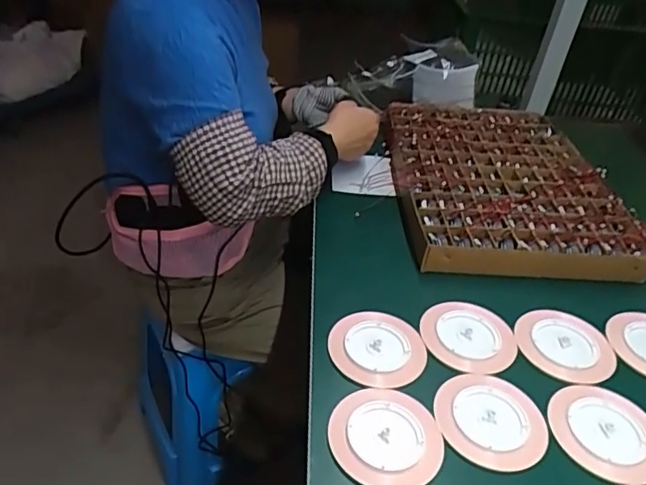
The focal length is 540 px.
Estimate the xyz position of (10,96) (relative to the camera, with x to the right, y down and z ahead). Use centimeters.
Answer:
(-132.3, -61.9, 219.0)

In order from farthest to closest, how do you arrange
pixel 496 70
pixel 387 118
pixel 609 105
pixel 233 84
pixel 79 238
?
pixel 609 105
pixel 496 70
pixel 387 118
pixel 79 238
pixel 233 84

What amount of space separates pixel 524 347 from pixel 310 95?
55.7 cm

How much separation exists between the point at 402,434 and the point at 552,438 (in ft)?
0.452

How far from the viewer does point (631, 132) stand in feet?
4.239

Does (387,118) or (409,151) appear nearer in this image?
(409,151)

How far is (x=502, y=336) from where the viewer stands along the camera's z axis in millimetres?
603

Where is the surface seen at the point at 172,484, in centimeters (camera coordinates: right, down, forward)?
(-32.7, 52.5, 114.2)

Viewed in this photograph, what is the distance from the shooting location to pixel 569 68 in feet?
5.350

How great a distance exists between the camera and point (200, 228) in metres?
0.772

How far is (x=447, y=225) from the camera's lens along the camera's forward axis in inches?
27.93

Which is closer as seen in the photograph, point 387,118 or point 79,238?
point 79,238

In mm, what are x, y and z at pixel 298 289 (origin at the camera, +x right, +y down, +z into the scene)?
(-46, 88, 989)

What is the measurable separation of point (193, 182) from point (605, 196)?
0.576 m

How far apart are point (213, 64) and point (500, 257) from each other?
430 millimetres

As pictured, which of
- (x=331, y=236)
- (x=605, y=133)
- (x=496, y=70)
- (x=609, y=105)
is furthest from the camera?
(x=609, y=105)

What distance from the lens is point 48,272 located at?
5.344 ft

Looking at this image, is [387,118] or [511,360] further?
[387,118]

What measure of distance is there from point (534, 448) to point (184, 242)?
525mm

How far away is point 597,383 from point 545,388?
58 mm

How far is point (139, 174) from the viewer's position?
2.627 feet

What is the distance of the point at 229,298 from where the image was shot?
0.837 m

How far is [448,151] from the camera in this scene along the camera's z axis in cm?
86.9
